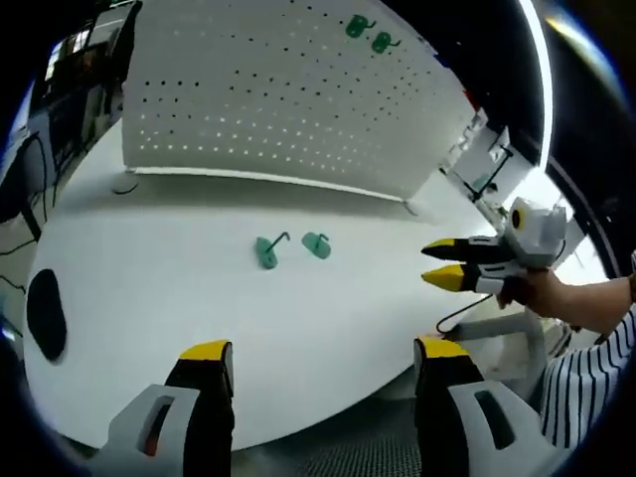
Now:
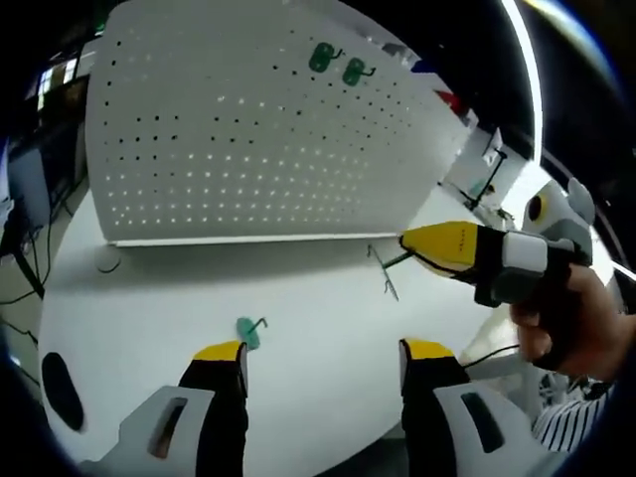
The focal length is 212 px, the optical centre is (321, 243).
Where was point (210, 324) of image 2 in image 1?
[225, 243]
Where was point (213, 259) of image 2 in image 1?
[232, 190]
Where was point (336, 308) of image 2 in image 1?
[348, 247]
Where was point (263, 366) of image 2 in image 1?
[277, 287]
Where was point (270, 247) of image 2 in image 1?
[287, 188]
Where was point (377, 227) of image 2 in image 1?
[385, 188]
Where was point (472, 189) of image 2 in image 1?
[476, 181]
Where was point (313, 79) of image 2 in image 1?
[347, 42]
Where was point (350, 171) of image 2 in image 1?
[368, 127]
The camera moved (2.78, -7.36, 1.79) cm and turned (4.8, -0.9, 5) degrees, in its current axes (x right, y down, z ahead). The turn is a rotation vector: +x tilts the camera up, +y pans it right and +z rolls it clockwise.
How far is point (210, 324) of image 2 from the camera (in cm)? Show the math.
In image 1: (225, 243)
Lens distortion: too large to triangulate
Depth ≈ 23.2 cm
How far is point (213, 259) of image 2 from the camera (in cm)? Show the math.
In image 1: (232, 190)
Lens distortion: too large to triangulate
Depth ≈ 30.6 cm
